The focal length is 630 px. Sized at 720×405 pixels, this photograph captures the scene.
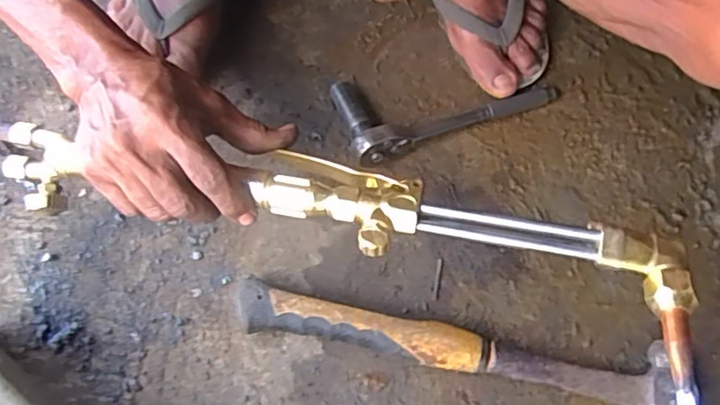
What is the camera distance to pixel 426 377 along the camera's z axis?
46.3 cm

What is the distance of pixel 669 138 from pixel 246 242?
0.381 meters

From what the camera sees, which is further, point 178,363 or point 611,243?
point 178,363

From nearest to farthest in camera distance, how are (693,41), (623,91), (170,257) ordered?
1. (693,41)
2. (170,257)
3. (623,91)

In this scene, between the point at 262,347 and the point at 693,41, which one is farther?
the point at 262,347

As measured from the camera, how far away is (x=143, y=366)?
45.7cm

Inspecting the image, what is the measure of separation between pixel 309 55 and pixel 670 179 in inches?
13.28

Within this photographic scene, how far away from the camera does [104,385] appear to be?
449 mm

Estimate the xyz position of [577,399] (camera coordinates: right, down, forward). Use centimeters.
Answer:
(15.9, 14.4, 46.2)

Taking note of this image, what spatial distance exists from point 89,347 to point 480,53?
15.65 inches

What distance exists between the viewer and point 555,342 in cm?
48.1

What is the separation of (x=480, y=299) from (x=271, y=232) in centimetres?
17.4

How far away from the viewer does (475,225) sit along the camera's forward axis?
391mm

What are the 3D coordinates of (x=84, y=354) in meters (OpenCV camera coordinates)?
(-0.201, 0.111, 0.458)

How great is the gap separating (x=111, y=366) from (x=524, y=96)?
40.4cm

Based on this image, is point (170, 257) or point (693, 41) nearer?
point (693, 41)

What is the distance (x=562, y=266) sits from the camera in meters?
0.504

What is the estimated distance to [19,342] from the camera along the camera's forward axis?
45.2 cm

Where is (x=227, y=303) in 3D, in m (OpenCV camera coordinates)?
(-0.101, 0.077, 0.479)

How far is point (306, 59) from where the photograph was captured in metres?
0.577

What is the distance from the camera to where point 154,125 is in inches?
14.37

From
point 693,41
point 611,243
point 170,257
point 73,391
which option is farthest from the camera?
point 170,257

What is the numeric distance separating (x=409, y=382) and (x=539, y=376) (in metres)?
0.092
